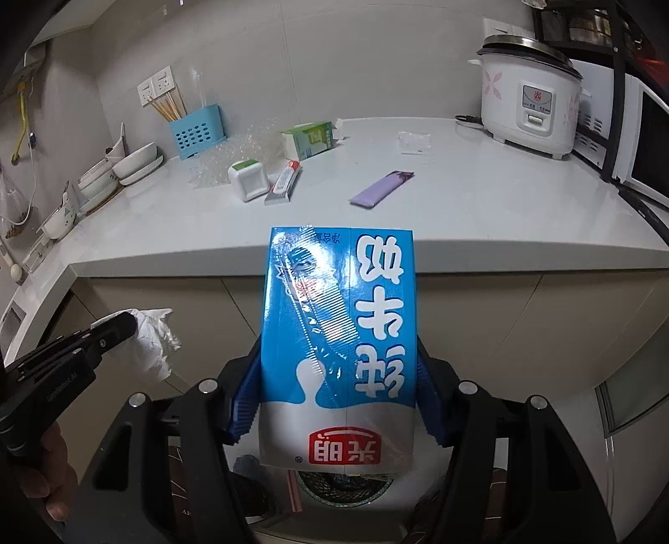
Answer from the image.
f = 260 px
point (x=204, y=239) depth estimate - 248 mm
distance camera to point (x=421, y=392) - 83 mm
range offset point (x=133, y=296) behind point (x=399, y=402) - 267 mm
